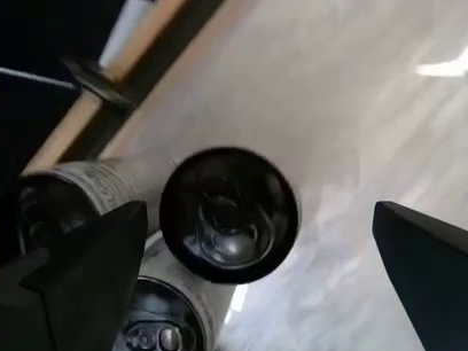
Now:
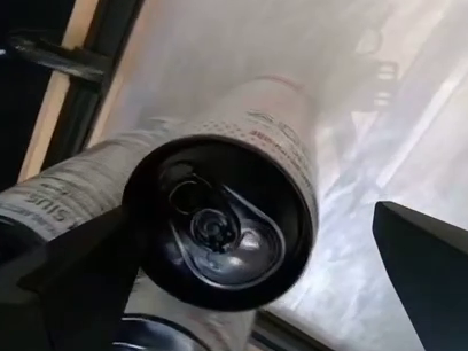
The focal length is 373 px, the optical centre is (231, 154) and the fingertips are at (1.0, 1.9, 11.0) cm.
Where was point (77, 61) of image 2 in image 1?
[114, 89]
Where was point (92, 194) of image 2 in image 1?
[124, 185]
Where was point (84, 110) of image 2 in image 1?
[103, 130]
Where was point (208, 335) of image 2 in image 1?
[199, 306]
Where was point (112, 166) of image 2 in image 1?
[139, 171]
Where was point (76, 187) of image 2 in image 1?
[114, 176]
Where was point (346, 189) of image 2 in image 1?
[311, 247]
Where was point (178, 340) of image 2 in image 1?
[176, 305]
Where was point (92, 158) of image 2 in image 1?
[122, 161]
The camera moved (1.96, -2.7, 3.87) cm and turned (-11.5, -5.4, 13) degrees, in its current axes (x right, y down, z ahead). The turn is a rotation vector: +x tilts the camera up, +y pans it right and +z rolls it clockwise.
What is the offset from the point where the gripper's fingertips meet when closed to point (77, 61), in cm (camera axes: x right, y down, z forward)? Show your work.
Same point in image 1: (114, 89)
Lens distortion: small
Without the rotation = (114, 89) rotated by (11.5, 5.4, -13) degrees = (126, 37)
Disparity in x = 126 − 77 = 49 px
Pixels from centre = 126 − 231 = -105 px
Depth = (focal length × move right − pixels from centre × move ahead) / disparity = (373 × 1.96 − (-105) × 3.87) / 49 = (731.08 − (-406.35)) / 49 = 1137.43 / 49 = 23.2 cm
Right of the camera = (x − centre x) × depth / focal length = (77 − 231) × 23.2 / 373 = -9.6 cm
Down from the camera = (y − centre y) × depth / focal length = (61 − 154) × 23.2 / 373 = -5.8 cm
Offset = (right, down, depth) − fingertips = (-9.6, -5.8, 23.2) − (1.0, 1.9, 11.0) = (-10.6, -7.7, 12.2) cm
Between the fingers? no
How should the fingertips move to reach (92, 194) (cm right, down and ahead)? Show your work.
Same point in image 1: (124, 185)
Lens distortion: small
Without the rotation = (124, 185) rotated by (11.5, 5.4, -13) degrees = (162, 129)
Disparity in x = 162 − 92 = 70 px
Pixels from centre = 162 − 231 = -69 px
Depth = (focal length × move right − pixels from centre × move ahead) / disparity = (373 × 1.96 − (-69) × 3.87) / 70 = (731.08 − (-267.03)) / 70 = 998.11 / 70 = 14.3 cm
Right of the camera = (x − centre x) × depth / focal length = (92 − 231) × 14.3 / 373 = -5.3 cm
Down from the camera = (y − centre y) × depth / focal length = (194 − 154) × 14.3 / 373 = 1.5 cm
Offset = (right, down, depth) − fingertips = (-5.3, 1.5, 14.3) − (1.0, 1.9, 11.0) = (-6.3, -0.4, 3.3) cm
Between the fingers? no
